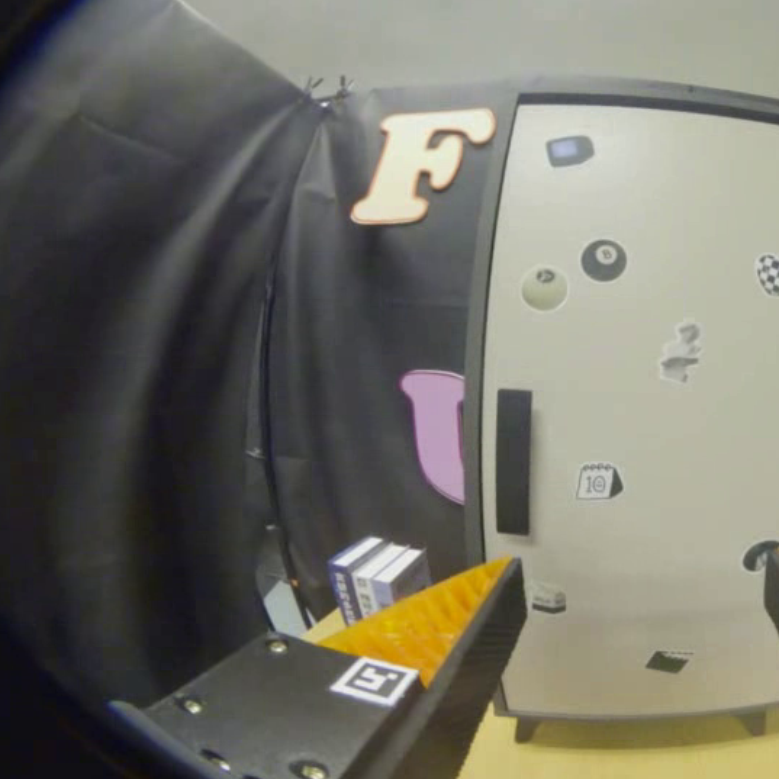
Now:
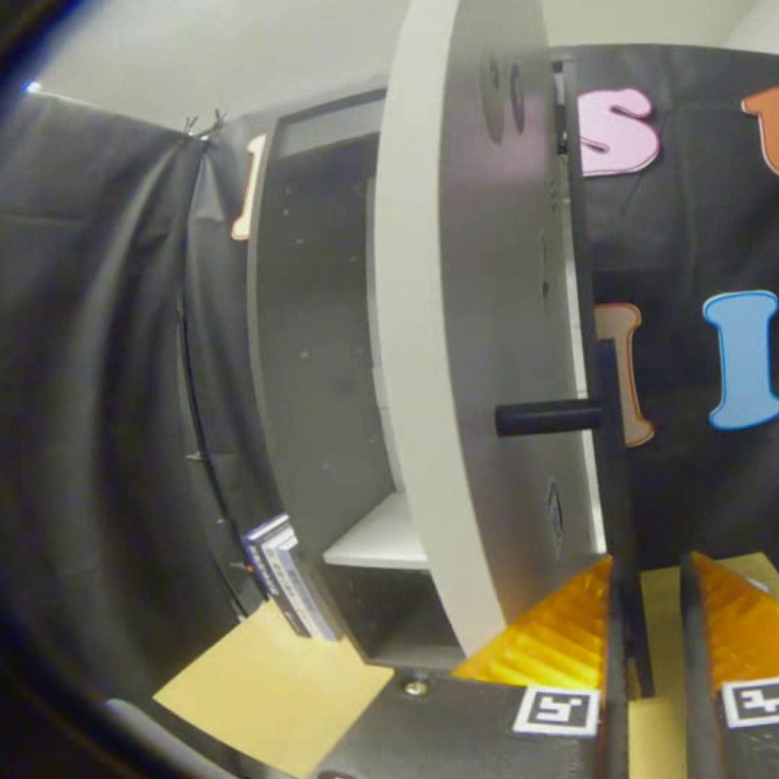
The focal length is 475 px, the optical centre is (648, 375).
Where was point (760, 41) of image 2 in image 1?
out of view
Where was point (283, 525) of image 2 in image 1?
[374, 551]
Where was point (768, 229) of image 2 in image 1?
out of view
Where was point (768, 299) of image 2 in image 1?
out of view
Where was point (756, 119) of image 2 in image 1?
out of view
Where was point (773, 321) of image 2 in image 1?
out of view
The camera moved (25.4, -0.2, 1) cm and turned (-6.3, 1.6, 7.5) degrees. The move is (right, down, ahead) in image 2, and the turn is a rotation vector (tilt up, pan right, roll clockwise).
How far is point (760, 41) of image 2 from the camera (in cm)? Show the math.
Match in image 1: out of view, so can't triangulate
Depth by eye ≈ 153.9 cm
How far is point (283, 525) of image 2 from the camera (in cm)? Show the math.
Match in image 1: (374, 551)
Lens distortion: too large to triangulate
Depth by eye ≈ 64.6 cm
